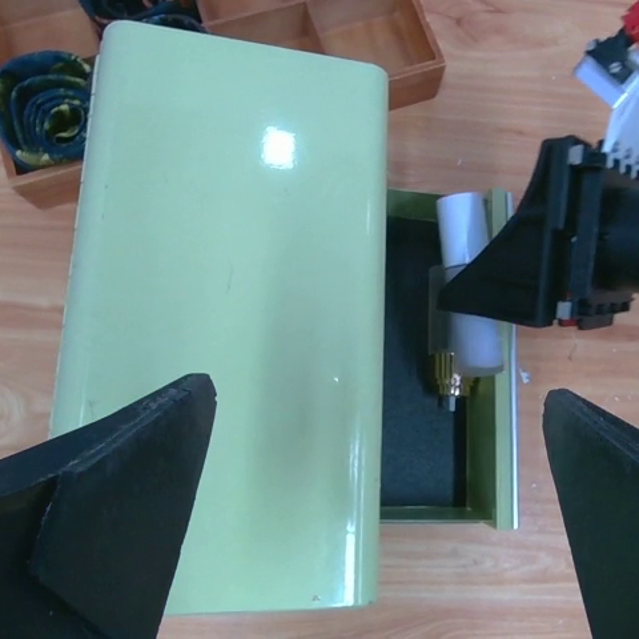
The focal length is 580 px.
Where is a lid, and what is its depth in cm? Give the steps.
Position in the image: (226, 285)
Edges: (65, 315), (382, 324)
Apparent size = √((382 − 65)² + (324 − 315)²) = 317 px
Actual size ≈ 14.6 cm
Depth = focal length × actual size ÷ apparent size = 580 × 14.6 ÷ 317 = 26.7 cm
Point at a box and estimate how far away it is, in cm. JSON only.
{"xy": [376, 32], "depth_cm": 50.9}
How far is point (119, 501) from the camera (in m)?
0.10
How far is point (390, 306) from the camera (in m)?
0.46
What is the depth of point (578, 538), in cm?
12.2
